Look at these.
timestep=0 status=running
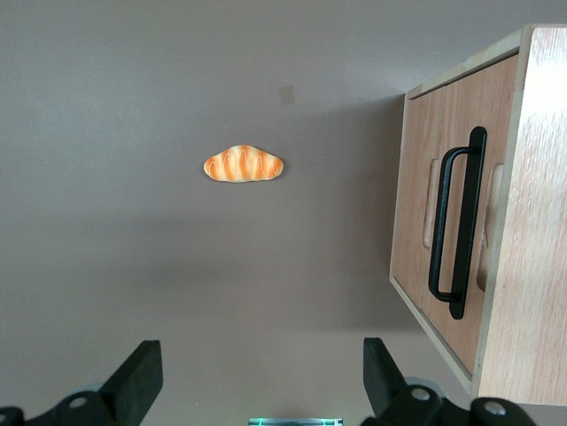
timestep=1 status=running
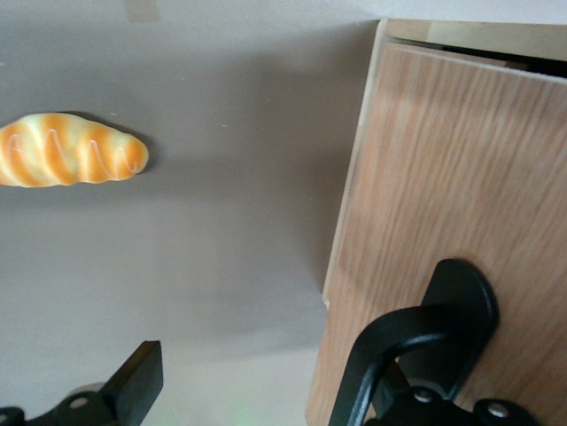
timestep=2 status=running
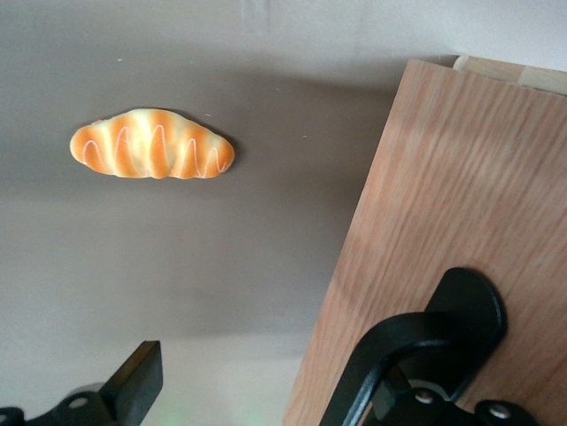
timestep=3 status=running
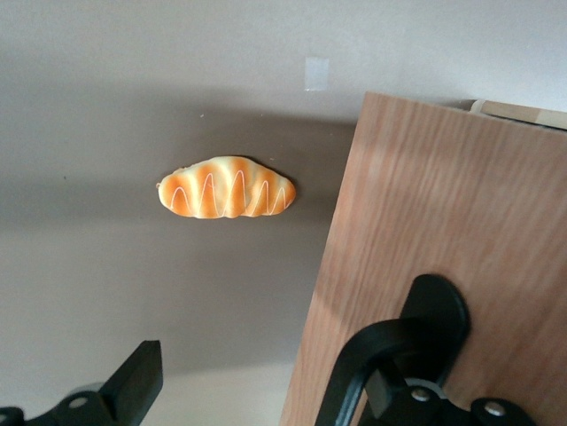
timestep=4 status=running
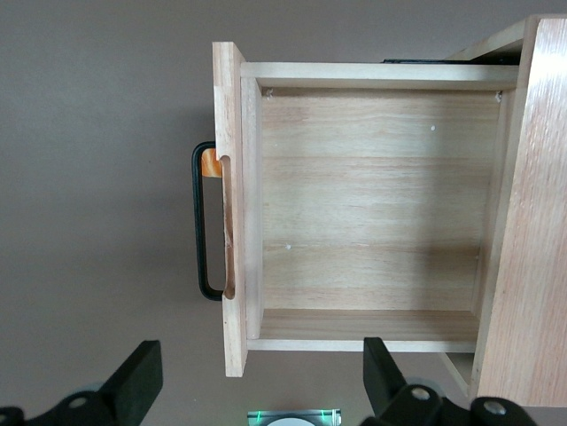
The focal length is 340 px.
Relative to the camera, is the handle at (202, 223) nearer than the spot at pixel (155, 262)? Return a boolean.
true
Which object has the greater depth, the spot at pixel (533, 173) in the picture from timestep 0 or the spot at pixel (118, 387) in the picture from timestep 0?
the spot at pixel (533, 173) in the picture from timestep 0
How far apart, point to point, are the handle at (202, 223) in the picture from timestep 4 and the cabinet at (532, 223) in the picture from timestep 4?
29.6 cm
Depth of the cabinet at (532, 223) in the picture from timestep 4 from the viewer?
27.7 cm
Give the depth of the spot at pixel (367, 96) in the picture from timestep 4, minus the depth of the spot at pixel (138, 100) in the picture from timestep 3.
6.1 cm
